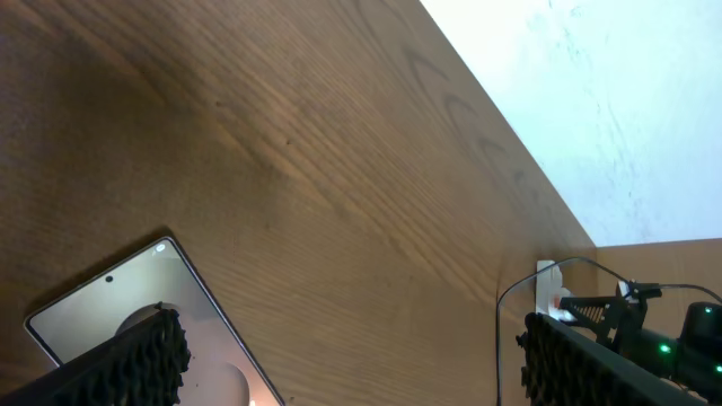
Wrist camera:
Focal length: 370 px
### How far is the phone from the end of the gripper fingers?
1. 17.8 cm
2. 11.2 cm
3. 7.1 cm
1

